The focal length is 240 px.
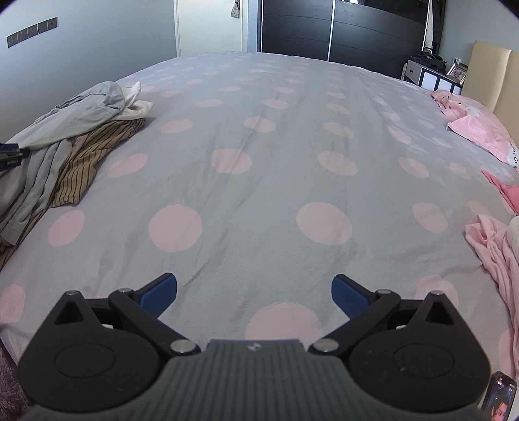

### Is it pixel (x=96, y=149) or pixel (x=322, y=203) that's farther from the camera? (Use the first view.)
pixel (x=96, y=149)

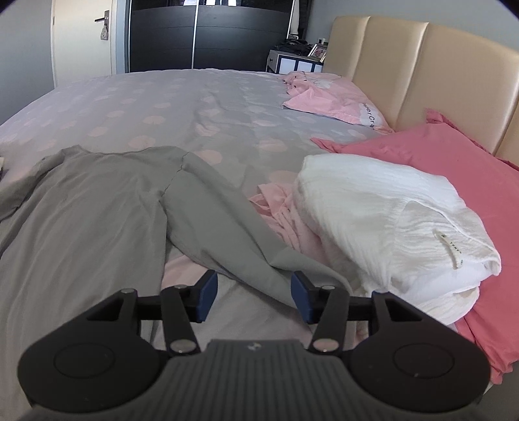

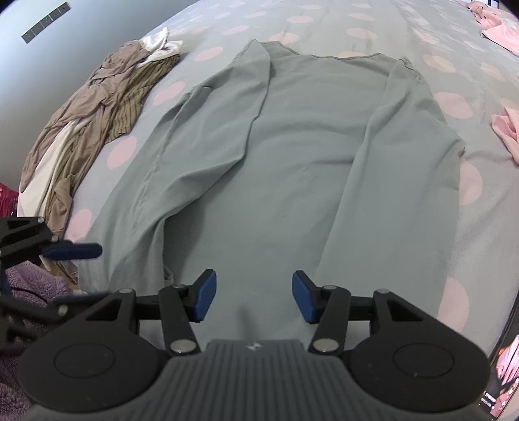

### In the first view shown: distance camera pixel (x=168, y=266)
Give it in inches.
about 9.6 in

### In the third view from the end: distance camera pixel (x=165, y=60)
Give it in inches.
about 84.9 in

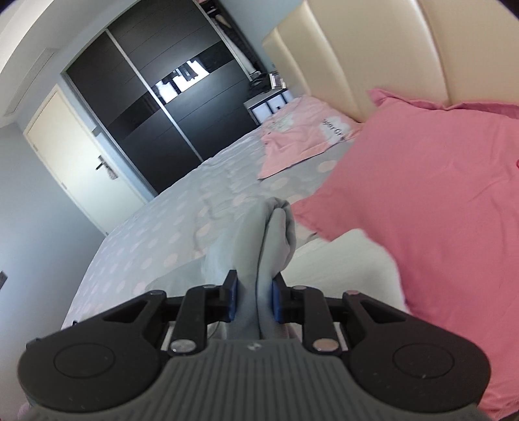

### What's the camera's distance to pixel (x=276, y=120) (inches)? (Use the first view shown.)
about 19.8 in

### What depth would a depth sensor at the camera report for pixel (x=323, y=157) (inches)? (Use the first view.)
about 16.1 in

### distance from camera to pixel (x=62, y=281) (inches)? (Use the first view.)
about 8.5 in

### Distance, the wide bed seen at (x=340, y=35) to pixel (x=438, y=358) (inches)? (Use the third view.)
about 22.1 in

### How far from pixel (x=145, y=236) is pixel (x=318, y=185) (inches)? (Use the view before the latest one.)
about 7.6 in

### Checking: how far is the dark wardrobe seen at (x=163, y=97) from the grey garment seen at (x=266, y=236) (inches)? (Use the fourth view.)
about 100.3 in

